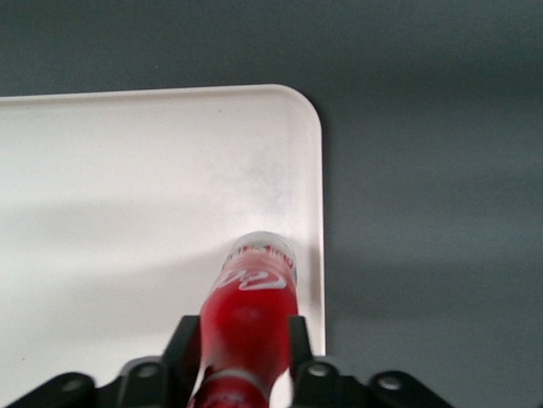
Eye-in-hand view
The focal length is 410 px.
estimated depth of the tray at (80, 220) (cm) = 30.3
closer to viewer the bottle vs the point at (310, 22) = bottle
